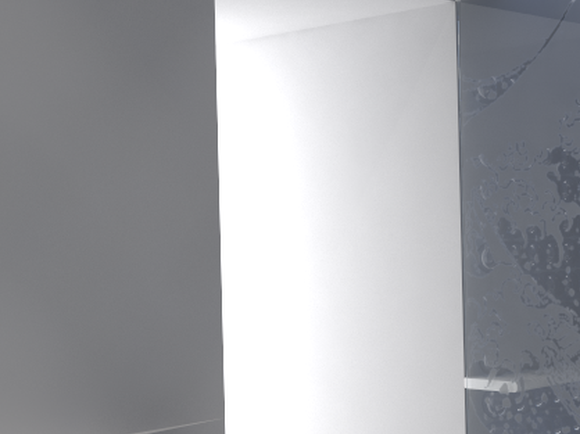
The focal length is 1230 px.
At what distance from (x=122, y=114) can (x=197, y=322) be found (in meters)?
0.52

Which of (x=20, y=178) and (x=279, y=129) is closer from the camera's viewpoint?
(x=20, y=178)

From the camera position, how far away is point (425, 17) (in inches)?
145

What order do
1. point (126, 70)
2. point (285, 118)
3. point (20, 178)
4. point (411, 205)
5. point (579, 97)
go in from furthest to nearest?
point (285, 118) > point (411, 205) > point (579, 97) > point (126, 70) > point (20, 178)

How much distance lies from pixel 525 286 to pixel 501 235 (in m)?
0.16

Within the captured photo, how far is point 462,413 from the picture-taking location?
3605 mm

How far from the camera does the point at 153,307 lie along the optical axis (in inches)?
109

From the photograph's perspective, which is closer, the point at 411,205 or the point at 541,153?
the point at 541,153

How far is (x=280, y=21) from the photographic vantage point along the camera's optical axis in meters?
3.87

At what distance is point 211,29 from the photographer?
291 centimetres

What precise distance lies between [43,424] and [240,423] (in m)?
1.77

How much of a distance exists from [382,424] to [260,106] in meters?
1.15

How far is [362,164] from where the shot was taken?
3.86 m

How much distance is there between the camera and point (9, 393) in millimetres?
2474

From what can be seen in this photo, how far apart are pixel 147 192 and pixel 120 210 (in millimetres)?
90

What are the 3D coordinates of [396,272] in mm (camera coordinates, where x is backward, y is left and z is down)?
(-3773, -325, 170)

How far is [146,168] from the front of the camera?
2.75 m

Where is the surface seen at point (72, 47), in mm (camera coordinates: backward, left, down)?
(-2617, 462, -360)

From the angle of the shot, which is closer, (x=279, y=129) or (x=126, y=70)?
(x=126, y=70)

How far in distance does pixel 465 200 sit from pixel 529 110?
0.33 meters

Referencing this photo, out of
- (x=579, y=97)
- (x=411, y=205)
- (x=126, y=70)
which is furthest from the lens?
(x=411, y=205)

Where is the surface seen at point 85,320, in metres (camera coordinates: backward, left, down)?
(-2.62, 0.44, 0.22)

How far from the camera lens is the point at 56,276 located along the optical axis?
2.57 m
